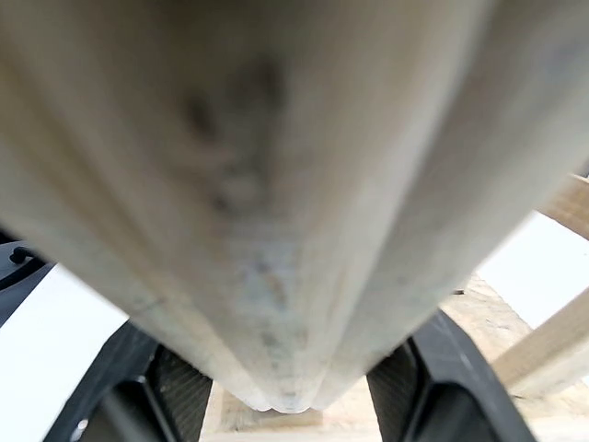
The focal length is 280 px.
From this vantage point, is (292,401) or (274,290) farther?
(292,401)

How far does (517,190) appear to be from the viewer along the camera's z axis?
0.120 ft

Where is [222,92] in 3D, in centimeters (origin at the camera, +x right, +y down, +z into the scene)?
(-0.7, -1.5, 2.8)

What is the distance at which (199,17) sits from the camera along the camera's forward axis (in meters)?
0.025

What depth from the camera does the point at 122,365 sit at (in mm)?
58

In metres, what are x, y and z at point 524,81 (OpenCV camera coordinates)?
(0.024, -0.016, 0.028)

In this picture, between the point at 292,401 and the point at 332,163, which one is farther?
the point at 292,401

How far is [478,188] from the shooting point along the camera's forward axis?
0.117 feet

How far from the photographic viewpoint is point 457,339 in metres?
0.060

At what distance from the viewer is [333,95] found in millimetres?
29

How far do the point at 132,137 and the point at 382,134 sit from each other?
0.028 m

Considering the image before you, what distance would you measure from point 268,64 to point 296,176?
0.038ft

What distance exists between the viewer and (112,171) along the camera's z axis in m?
0.033

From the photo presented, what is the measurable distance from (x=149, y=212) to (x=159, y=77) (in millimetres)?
16

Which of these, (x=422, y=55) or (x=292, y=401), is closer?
(x=422, y=55)

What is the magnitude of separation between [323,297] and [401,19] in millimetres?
38

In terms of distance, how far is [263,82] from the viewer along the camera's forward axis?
0.091ft

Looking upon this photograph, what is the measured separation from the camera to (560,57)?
1.08 inches

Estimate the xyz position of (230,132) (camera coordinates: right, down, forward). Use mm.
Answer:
(-7, -12, 30)
